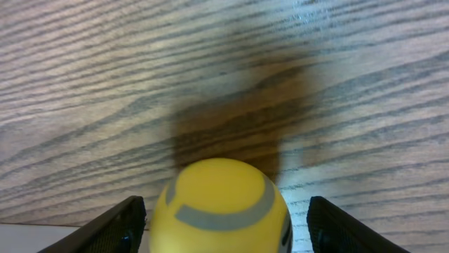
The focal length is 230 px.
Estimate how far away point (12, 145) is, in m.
0.149
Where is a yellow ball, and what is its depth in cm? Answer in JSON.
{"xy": [220, 213], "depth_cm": 7.6}
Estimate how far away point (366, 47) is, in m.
0.094
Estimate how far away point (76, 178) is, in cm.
14.6
